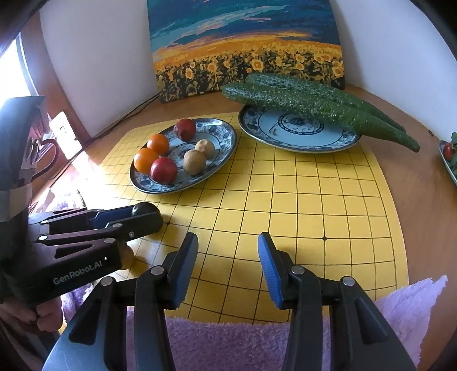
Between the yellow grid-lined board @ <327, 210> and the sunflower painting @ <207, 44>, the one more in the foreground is the yellow grid-lined board.
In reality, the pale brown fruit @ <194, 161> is 2.4 cm wide.
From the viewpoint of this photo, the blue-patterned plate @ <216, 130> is 23.8 cm away.
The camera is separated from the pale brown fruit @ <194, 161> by 17.7 cm.
